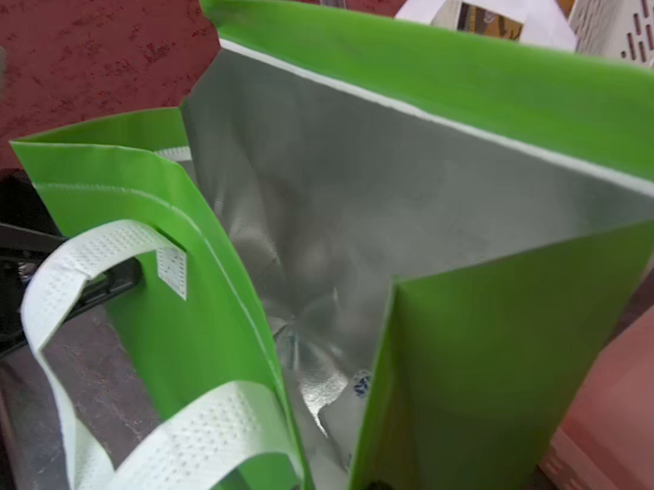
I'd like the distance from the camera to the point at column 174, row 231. around 16.1 cm
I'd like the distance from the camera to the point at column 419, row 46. around 11.2 cm
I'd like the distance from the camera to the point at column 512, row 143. around 10.5 cm
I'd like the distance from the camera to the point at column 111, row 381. around 40.8 cm
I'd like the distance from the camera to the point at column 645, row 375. around 30.3 cm
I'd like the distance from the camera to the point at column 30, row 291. around 15.7 cm
